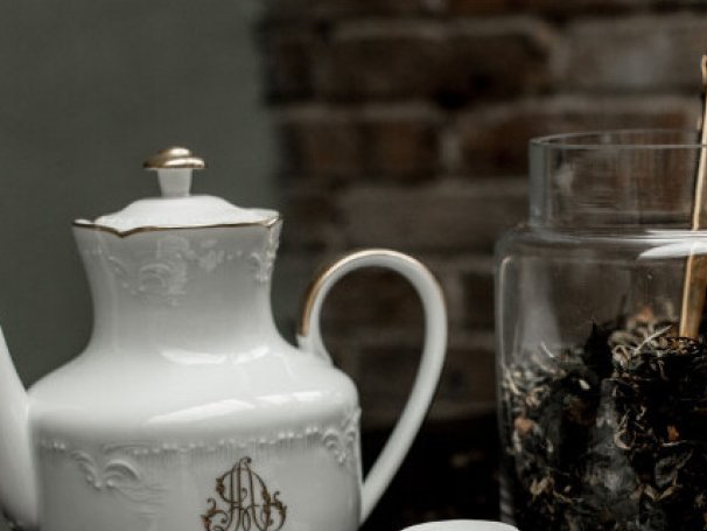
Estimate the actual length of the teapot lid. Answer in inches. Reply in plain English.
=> That's around 3.1 inches.
